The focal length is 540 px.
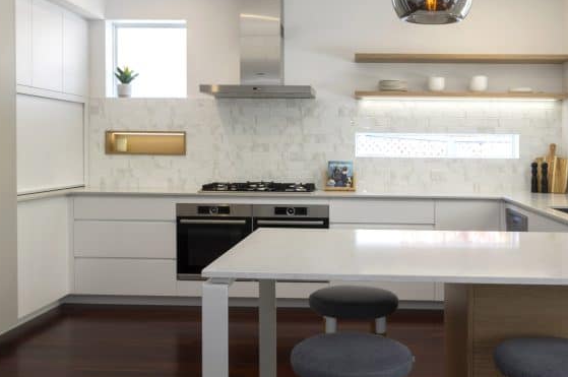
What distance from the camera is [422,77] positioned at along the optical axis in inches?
175

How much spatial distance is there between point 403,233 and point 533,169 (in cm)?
261

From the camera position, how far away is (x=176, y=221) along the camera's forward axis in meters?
4.38

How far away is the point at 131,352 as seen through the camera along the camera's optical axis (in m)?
3.55

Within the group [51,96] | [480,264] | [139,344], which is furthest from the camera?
[51,96]

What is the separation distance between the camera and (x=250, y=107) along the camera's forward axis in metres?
4.73

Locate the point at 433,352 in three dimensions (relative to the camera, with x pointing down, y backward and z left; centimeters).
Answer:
(99, -329, -92)

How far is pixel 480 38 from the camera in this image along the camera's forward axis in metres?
4.37

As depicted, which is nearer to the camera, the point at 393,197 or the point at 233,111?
the point at 393,197

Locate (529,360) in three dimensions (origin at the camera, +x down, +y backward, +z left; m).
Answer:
(0.48, -1.47, -0.69)

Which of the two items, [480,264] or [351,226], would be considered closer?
[480,264]

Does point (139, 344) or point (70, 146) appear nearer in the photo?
point (139, 344)

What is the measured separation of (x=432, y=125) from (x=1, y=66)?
3.16 meters

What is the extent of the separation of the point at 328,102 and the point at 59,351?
2642 mm

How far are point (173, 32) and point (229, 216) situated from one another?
1831mm

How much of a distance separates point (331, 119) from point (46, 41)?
225cm

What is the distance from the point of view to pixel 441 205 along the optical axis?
398 centimetres

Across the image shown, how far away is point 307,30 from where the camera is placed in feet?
15.1

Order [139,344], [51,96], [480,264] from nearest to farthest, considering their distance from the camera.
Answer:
1. [480,264]
2. [139,344]
3. [51,96]

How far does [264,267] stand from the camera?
166cm

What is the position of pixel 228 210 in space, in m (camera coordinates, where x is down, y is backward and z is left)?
(0.16, -4.29, 0.41)

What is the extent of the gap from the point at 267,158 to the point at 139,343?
180 cm

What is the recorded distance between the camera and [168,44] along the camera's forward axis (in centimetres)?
494
